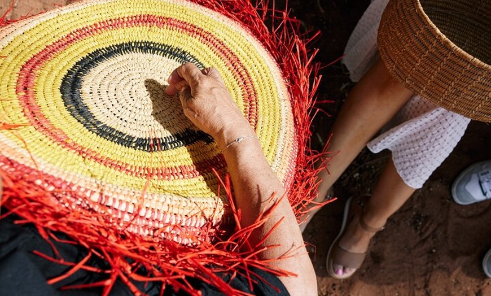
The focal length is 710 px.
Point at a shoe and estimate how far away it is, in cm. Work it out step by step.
Pixel: (338, 249)
Edges: (337, 278), (363, 195)
Span in the image = √((363 − 337)² + (278 − 195)²) = 87 px
Physical span ≈ 21.0 cm
Depth = focal length × physical span / span in the image = 710 × 21.0 / 87 = 171.4 cm
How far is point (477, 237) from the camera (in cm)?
178.7
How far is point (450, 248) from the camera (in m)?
1.770
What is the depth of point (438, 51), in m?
1.085
